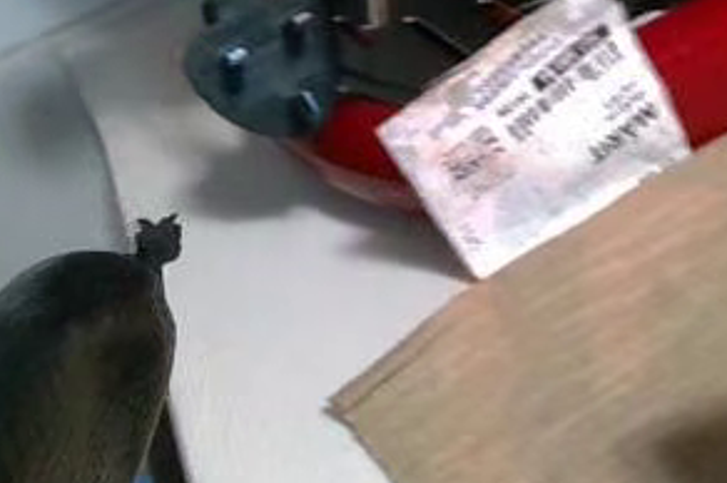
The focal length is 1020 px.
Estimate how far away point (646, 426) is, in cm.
22.8
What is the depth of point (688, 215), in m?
0.279
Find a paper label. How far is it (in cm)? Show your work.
Position in the image: (553, 120)
Edge pixels: (421, 199), (644, 58)
Size in the image = √((644 - 421)² + (199 - 58)²) = 264 px
Actual size ≈ 7.1 cm
Depth = focal length × actual size / size in the image = 1020 × 7.1 / 264 = 27.4 cm
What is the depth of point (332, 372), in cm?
28.1
